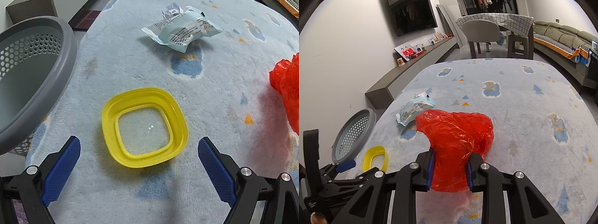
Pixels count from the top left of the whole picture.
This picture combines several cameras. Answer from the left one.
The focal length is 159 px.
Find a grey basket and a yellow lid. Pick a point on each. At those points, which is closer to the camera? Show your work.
Grey basket: pixel (9, 87), depth ≈ 28.9 cm
Yellow lid: pixel (143, 125), depth ≈ 15.4 cm
Depths: 15.4 < 28.9
Answer: yellow lid
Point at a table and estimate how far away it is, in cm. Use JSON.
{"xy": [229, 102], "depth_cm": 17.2}
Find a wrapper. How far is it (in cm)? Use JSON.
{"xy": [180, 30], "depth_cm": 19.5}
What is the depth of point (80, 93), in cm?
17.1
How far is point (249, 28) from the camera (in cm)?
28.1
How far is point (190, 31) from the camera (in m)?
0.194
